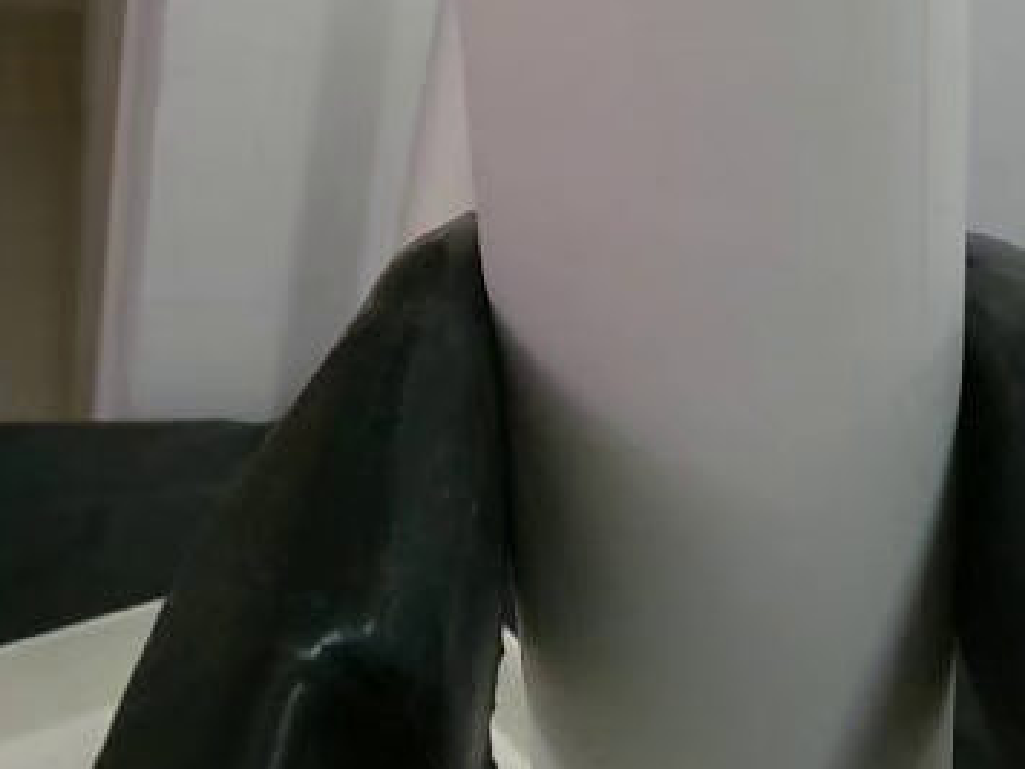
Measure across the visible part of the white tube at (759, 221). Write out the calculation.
Actual span ≈ 3.0 cm
Edge pixels: (485, 221), (960, 221)
Apparent span = 960 − 485 = 475 px
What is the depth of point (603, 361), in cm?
7.1
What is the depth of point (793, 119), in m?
0.065
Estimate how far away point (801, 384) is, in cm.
6.8
